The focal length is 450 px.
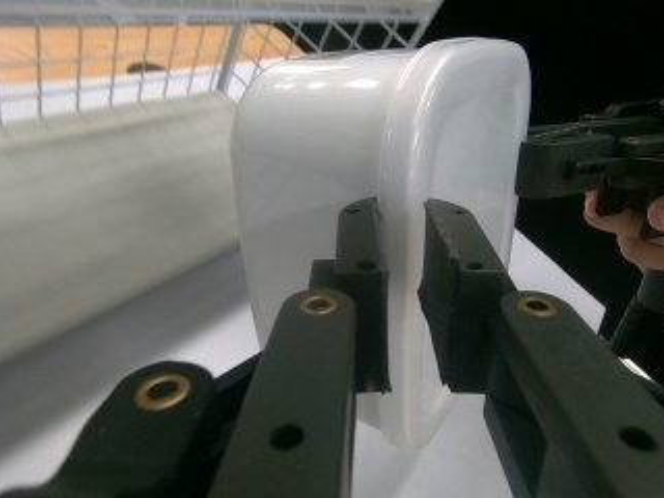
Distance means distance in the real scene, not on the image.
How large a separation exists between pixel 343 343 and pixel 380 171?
2.69 inches

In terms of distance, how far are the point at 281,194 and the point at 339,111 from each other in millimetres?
34

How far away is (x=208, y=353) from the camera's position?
29.2 centimetres

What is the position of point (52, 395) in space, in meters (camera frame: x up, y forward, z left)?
(-0.075, 0.244, 0.143)

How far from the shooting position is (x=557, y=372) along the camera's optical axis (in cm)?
5.8

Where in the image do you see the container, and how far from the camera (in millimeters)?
(389, 208), 123 millimeters

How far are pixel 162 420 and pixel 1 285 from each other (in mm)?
255

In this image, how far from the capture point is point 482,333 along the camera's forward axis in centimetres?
8.2

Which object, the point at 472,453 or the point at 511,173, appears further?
the point at 472,453

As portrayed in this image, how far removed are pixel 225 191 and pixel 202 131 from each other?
72mm

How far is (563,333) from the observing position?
66 mm

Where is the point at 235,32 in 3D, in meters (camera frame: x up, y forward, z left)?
(0.213, 0.451, 0.094)

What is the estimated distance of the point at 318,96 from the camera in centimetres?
14.2

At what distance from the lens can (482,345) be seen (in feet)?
0.271

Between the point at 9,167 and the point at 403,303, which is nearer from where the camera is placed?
the point at 403,303

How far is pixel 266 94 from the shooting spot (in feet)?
0.507

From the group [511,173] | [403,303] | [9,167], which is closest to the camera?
[403,303]

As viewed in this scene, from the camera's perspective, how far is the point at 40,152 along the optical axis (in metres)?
0.322
